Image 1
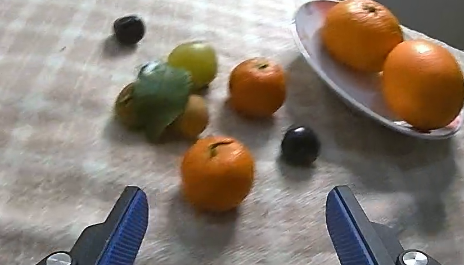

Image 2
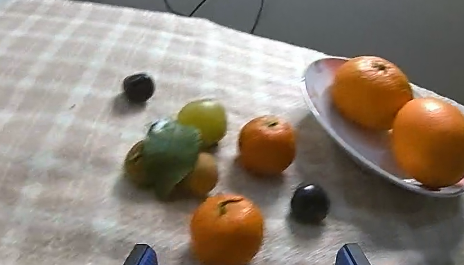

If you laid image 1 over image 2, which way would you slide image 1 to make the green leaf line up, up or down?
down
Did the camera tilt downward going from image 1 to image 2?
no
